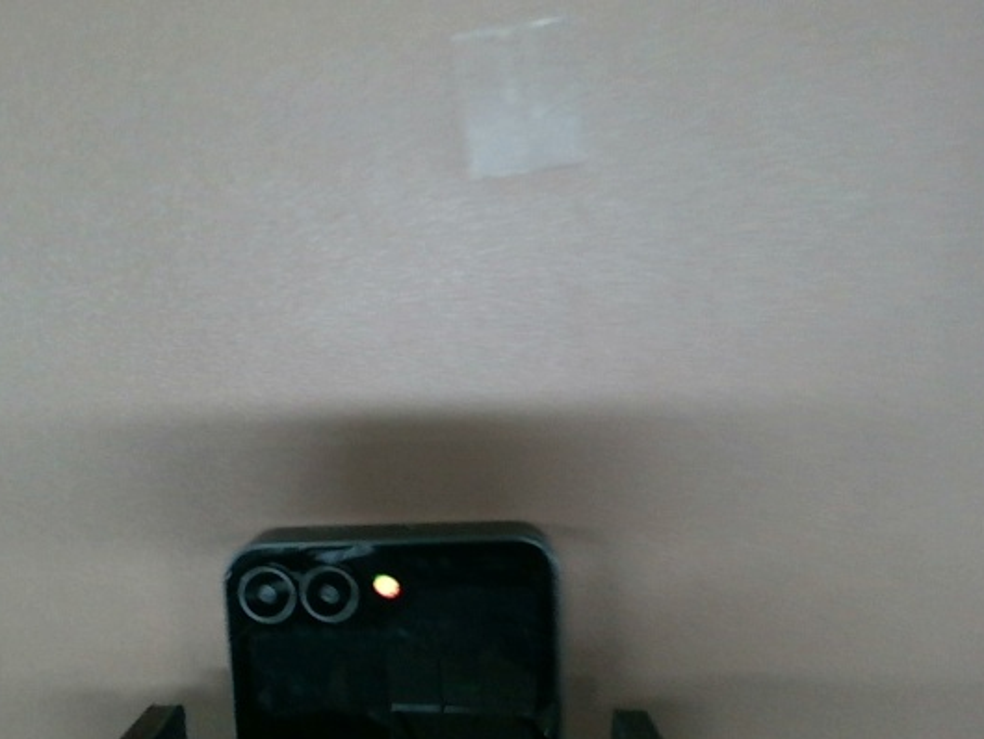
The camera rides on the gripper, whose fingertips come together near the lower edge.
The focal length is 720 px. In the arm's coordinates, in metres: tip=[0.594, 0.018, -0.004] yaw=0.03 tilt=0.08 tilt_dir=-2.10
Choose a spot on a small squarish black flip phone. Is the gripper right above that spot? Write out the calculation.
Small squarish black flip phone: pixel (396, 717)
Going straight down, the gripper lands at: (400, 725)
Error right in the image ≈ 0.001 m
Error up in the image ≈ 0.012 m
Image right, in the arm's axes = (cos(yaw), sin(yaw)) = (cos(0.03), sin(0.03)) = (1.000, 0.030)
Image up, in the arm's axes = (-sin(yaw), cos(yaw)) = (-0.030, 1.000)
Move = error right * image right + error up * image up = 0.001 * (1.000, 0.030) + 0.012 * (-0.030, 1.000) = (0.001, 0.012) m
New position = tip + move = (0.594, 0.018) + (0.001, 0.012) = (0.595, 0.030) m
Length of the move = sqrt(0.001^2 + 0.012^2) = 0.012 m
Lined up (within 0.02 m)? 0.012 < 0.02, so yes
